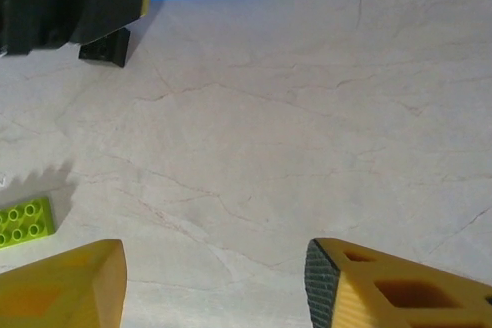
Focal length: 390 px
Input: To stack the black lego @ (107, 49) on top of the green lego @ (16, 223), which way across the picture must the black lego @ (107, 49) be moved, left or right?
Output: Left
Input: A stop to keep the black lego @ (107, 49) from being dragged toward the gripper should go on which side of the black lego @ (107, 49), left or right, in the camera's view?
Output: Right
Input: Pulling a blind down over this picture from the top, which disappears first: the black lego @ (107, 49) or the green lego @ (16, 223)?
Output: The black lego
